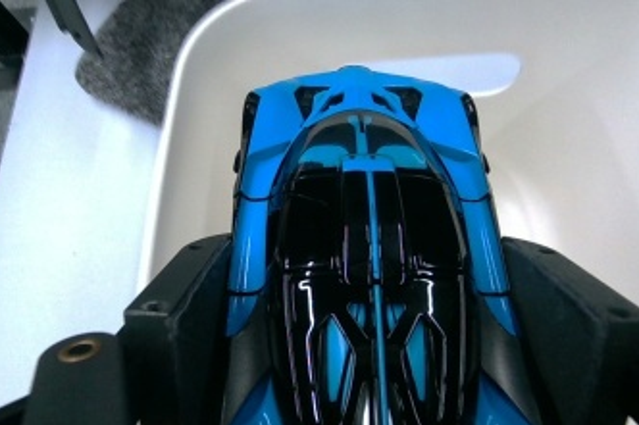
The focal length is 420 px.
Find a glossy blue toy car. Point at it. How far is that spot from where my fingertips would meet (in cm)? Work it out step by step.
Where the fingertips would meet: at (356, 255), depth ≈ 11.2 cm
Glossy blue toy car: at (370, 306), depth ≈ 7.8 cm
Ahead = object depth − fingertip depth = 7.8 − 11.2 = -3.4 cm
Right of the fingertips ≈ 0.0 cm
Down from the fingertips ≈ 0.8 cm
Straight-line distance = √(ahead² + right² + down²) = √((-3.4)² + 0.0² + 0.8²) = 3.5 cm
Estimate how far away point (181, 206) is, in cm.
13.0
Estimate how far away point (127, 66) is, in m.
0.291
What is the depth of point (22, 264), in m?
0.273
